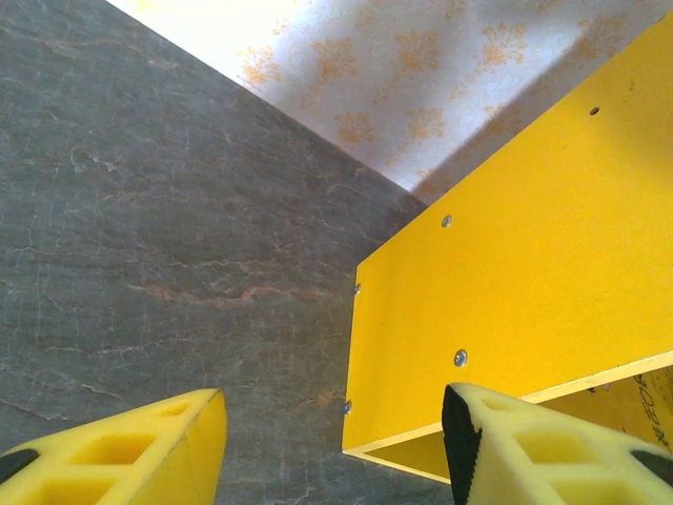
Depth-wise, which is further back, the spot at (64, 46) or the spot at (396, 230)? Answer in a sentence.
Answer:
The farther one is the spot at (396, 230).
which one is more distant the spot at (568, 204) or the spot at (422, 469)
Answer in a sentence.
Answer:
It would be the spot at (422, 469).
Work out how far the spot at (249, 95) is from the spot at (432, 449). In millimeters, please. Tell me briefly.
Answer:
Straight line: 452 mm.
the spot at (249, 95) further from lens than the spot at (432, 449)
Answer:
Yes
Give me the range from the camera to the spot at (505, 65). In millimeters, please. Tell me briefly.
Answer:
Maybe 471 mm.
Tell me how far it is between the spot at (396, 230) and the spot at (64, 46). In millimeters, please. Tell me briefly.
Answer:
About 416 mm.
